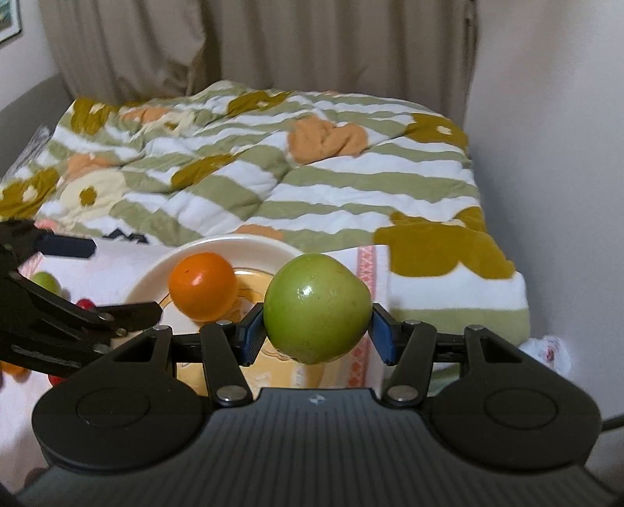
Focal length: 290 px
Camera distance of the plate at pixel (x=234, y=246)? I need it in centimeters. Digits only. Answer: 26.2
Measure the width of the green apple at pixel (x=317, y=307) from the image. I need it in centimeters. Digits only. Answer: 4.8
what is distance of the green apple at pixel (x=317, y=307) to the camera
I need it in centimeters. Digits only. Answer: 11.6
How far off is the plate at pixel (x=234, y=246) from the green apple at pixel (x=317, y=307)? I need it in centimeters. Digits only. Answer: 16.6
